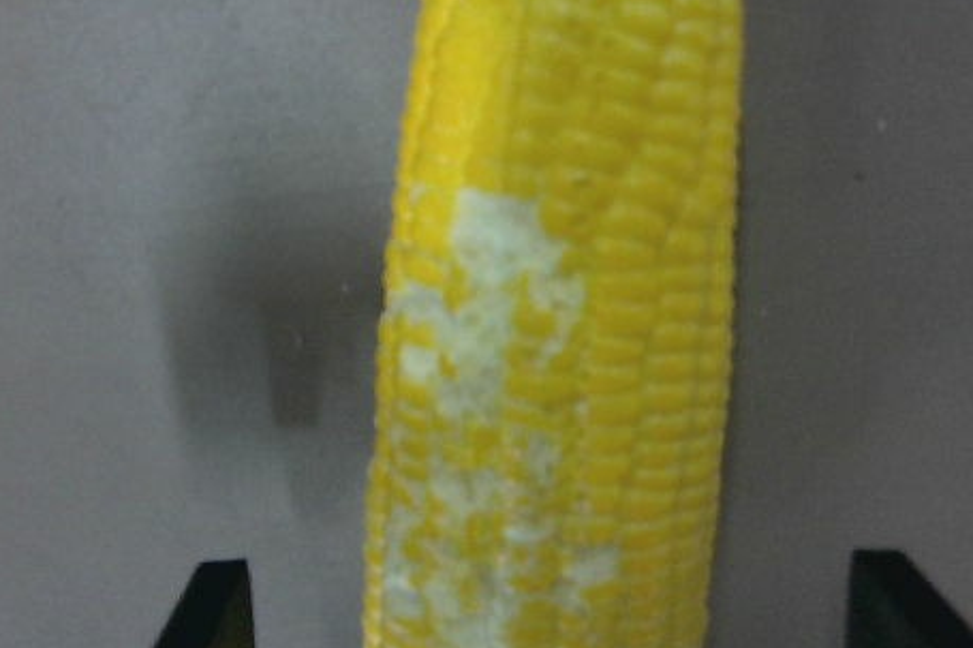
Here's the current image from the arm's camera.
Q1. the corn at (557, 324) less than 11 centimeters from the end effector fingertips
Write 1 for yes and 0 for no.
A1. 1

